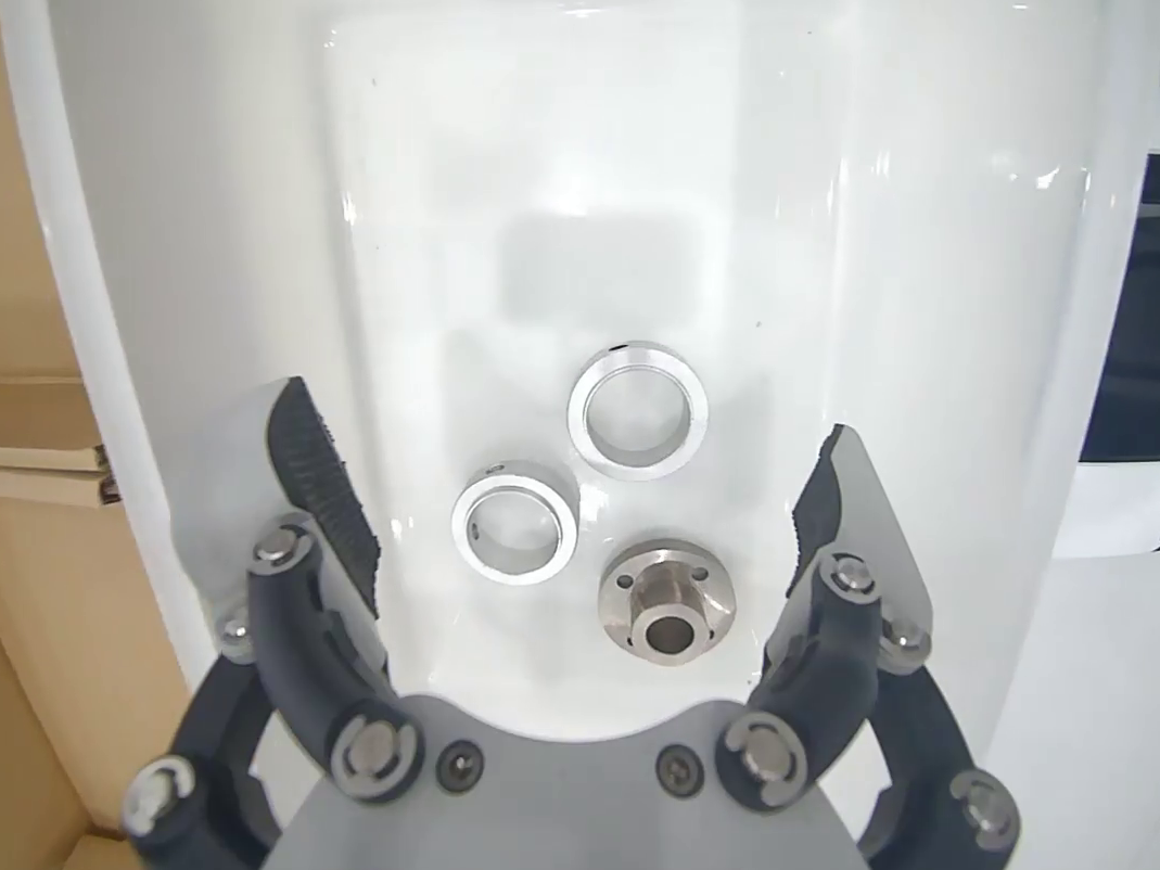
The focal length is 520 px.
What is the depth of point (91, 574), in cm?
24.3
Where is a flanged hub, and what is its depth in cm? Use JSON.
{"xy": [668, 600], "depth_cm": 19.7}
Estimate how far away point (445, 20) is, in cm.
16.1
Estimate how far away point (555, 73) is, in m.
0.16
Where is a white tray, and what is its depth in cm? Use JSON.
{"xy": [219, 261], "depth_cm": 18.2}
